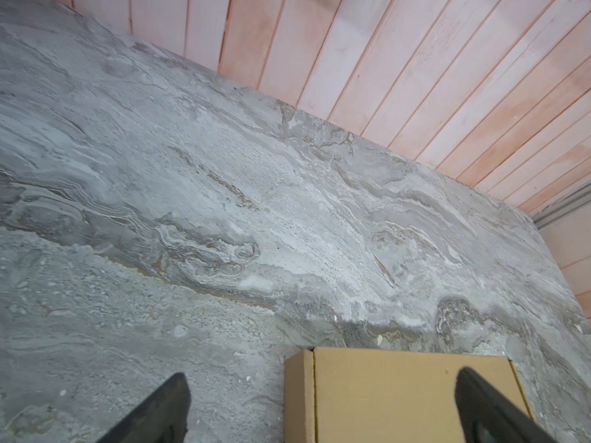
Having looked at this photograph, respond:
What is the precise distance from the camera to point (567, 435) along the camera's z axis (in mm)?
348

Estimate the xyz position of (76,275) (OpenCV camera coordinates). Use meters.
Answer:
(-0.176, 0.041, 0.237)

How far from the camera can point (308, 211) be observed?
1.224 ft

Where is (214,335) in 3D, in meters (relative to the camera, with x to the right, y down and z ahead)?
(-0.072, 0.097, 0.249)

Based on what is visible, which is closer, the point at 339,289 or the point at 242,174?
the point at 339,289

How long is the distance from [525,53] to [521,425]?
586mm

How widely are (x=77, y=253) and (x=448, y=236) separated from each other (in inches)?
20.79

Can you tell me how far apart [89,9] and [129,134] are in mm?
216

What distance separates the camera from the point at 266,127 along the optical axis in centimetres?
43.2

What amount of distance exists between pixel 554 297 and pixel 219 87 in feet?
2.542

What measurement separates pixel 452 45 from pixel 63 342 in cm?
58.9

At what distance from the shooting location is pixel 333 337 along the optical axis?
0.291m

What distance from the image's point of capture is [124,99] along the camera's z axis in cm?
35.1

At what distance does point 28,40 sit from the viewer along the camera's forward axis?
1.121ft

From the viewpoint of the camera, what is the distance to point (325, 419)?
197 millimetres

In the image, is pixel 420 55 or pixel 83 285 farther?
pixel 420 55

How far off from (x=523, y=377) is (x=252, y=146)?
0.522m

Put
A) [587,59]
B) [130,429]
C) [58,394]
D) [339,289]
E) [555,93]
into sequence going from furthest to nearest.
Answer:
[555,93] > [587,59] > [339,289] > [58,394] > [130,429]

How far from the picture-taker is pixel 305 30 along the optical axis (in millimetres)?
415

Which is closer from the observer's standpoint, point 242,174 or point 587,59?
point 242,174

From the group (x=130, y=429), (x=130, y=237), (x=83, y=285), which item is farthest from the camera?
(x=130, y=237)

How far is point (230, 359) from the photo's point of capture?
24.4 cm

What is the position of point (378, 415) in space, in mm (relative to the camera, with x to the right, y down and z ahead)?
(70, 151, 213)
